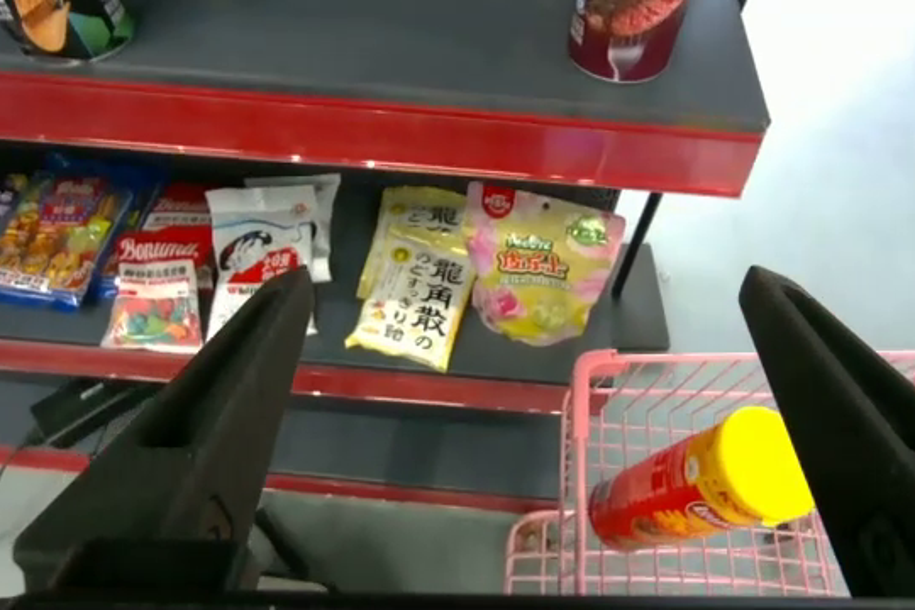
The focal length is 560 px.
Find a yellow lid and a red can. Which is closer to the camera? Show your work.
Yellow lid: at (756, 454), depth ≈ 33.8 cm
Red can: at (624, 31), depth ≈ 30.7 cm
Depths: 30.7 < 33.8
Closer: red can
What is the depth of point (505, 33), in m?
0.36
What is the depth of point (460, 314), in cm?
71.7
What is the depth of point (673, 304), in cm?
142.5
